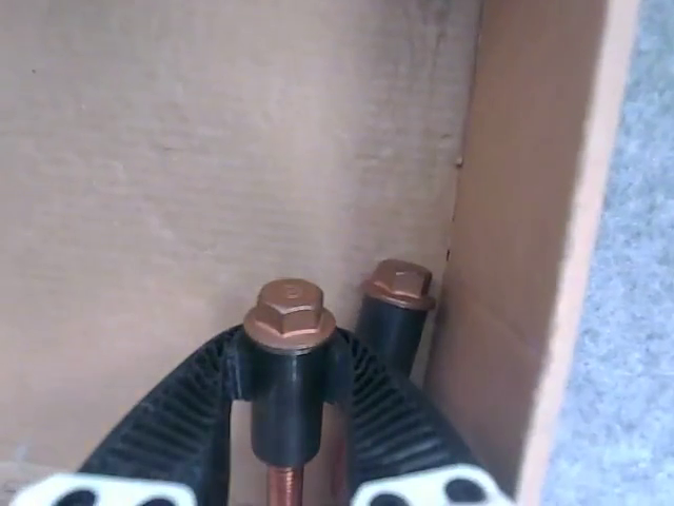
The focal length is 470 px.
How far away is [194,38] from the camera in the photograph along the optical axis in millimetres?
145

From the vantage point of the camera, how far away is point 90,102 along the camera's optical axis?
14.9 cm

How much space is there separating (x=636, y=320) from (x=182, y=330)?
141mm

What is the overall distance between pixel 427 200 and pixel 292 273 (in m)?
0.048

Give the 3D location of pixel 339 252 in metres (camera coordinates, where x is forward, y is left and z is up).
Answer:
(0.149, 0.002, 0.000)

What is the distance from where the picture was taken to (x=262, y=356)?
0.110 m

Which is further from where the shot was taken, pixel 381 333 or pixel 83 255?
pixel 83 255

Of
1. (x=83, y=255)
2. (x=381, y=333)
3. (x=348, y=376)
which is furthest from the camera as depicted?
(x=83, y=255)

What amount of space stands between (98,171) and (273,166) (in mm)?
56

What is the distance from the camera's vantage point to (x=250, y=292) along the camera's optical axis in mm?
153

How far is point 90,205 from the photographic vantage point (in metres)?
0.153

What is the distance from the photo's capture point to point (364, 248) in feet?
0.488

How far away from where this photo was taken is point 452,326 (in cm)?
13.3

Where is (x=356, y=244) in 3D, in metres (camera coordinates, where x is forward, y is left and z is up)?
(0.149, -0.004, 0.003)

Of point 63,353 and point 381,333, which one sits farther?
point 63,353

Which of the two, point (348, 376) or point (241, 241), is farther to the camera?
point (241, 241)

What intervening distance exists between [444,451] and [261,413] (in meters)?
0.049

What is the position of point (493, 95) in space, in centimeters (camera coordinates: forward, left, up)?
(12.1, -3.8, 4.0)

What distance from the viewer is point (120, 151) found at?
0.151m

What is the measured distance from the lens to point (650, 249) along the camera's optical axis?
14.0 centimetres

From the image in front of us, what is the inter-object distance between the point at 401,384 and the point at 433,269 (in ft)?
0.174

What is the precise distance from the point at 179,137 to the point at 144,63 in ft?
0.080

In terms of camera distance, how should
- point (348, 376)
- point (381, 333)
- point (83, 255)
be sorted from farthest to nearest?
point (83, 255) → point (381, 333) → point (348, 376)
